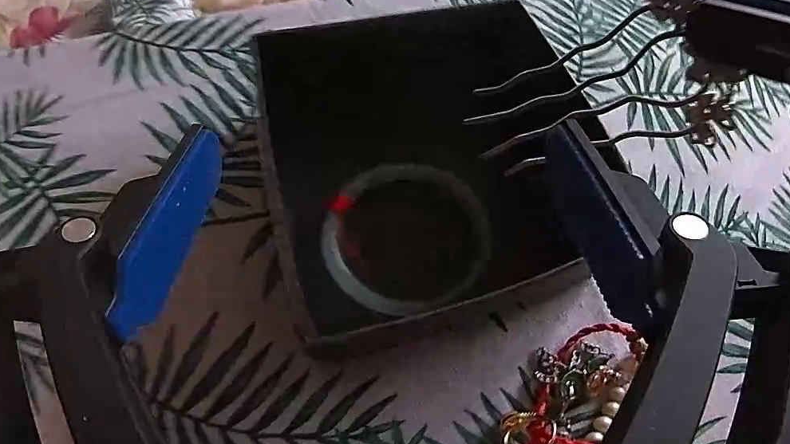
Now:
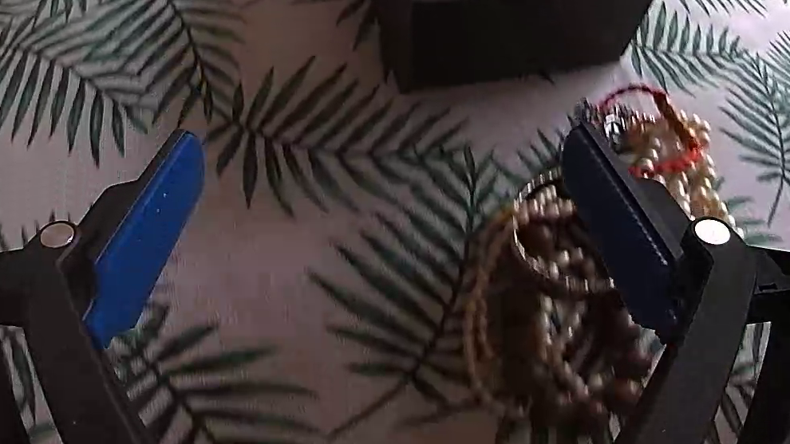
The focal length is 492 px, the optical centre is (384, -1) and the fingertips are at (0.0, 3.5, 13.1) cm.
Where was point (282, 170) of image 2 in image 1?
out of view
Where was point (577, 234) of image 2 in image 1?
out of view
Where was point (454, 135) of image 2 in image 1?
[381, 411]
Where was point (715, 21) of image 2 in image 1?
[713, 180]
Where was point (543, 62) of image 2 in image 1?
[493, 315]
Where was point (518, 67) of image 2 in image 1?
[461, 325]
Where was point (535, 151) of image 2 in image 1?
[475, 419]
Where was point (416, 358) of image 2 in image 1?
out of view
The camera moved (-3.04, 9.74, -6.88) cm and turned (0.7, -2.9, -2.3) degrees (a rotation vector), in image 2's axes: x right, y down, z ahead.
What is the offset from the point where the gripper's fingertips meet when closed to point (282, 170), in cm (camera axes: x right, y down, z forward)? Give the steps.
Match in image 1: out of view, so can't triangulate
Depth by eye ≈ 18.3 cm
Right of the camera ≈ -4.0 cm
Down from the camera ≈ 6.7 cm
From the fingertips = (right, down, depth) − fingertips = (-4.0, 6.7, 18.3) − (0.0, 3.5, 13.1) = (-4.0, 3.2, 5.2) cm
Between the fingers? no
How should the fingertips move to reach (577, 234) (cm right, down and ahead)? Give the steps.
Match in image 1: out of view, so can't triangulate
Depth by eye ≈ 16.5 cm
Right of the camera ≈ 7.5 cm
Down from the camera ≈ 9.2 cm
From the fingertips = (right, down, depth) − fingertips = (7.5, 9.2, 16.5) − (0.0, 3.5, 13.1) = (7.5, 5.7, 3.4) cm
Between the fingers? no
